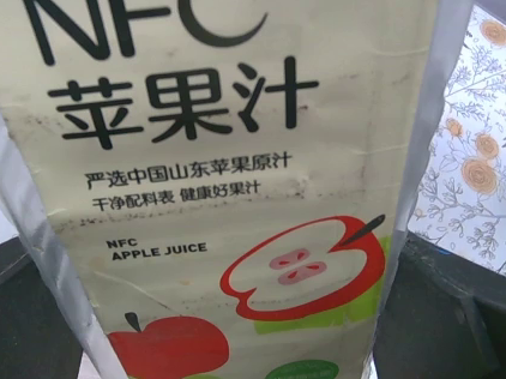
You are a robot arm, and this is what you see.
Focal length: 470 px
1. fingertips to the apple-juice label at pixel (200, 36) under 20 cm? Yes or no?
yes
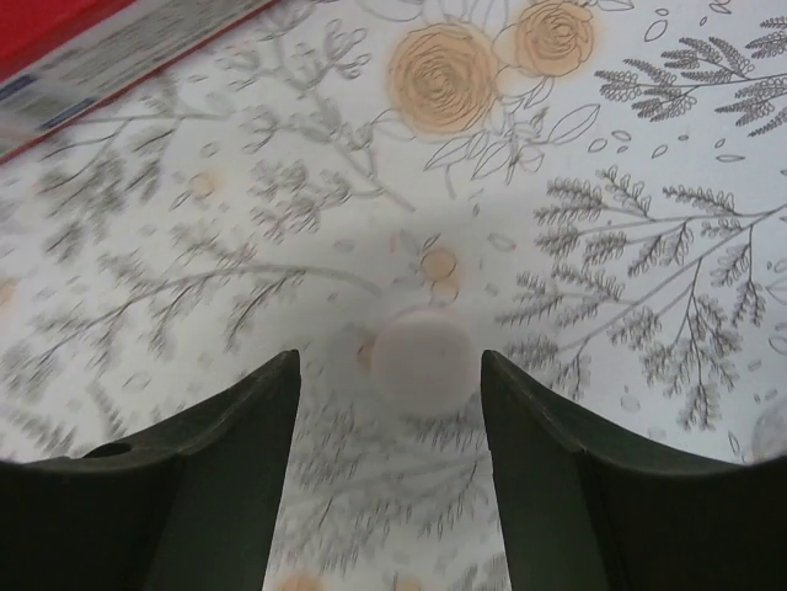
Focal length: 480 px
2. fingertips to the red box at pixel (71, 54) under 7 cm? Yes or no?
no
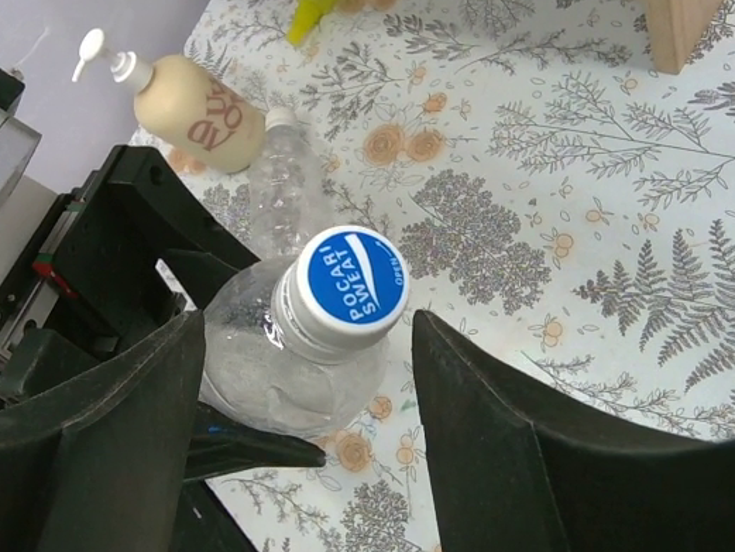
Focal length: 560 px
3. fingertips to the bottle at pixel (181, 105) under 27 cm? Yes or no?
no
